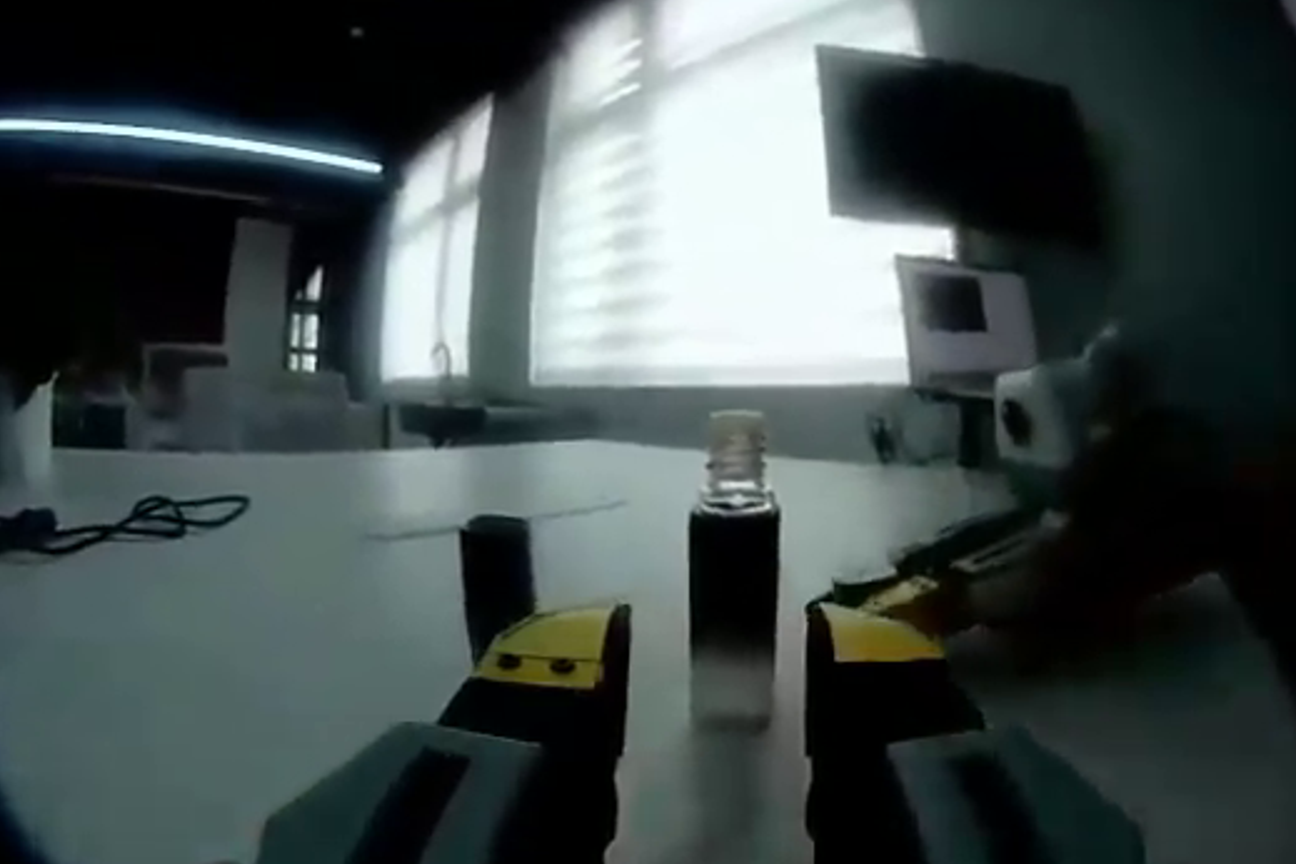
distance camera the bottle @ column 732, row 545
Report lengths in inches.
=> Roughly 6.5 inches.
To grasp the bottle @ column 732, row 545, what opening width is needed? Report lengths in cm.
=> Somewhere near 2.9 centimetres.
